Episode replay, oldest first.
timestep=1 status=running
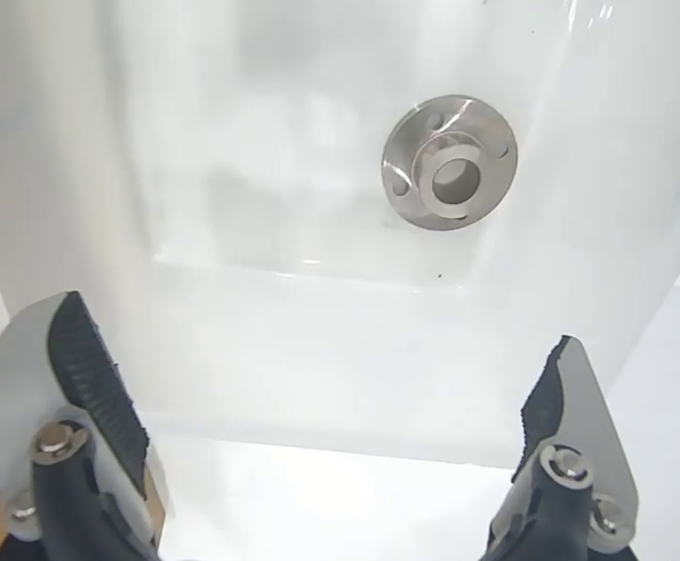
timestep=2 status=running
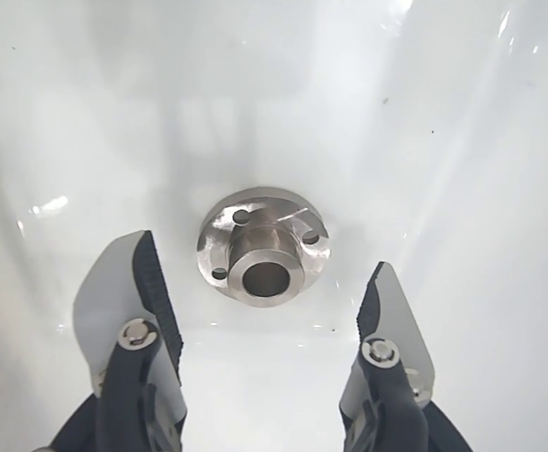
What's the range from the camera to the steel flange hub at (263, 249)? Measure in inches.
4.9 inches
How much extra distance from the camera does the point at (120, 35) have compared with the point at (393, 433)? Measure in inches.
1.5 inches
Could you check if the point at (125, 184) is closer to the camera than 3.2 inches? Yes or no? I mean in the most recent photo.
no
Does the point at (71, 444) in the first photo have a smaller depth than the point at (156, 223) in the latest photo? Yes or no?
yes
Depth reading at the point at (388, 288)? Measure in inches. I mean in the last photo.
4.6 inches
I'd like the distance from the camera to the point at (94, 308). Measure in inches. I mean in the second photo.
3.6 inches
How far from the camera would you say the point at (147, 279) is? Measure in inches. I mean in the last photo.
4.1 inches
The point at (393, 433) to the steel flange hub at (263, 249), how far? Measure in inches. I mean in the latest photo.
2.9 inches
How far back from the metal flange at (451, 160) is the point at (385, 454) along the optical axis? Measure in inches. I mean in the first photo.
4.6 inches
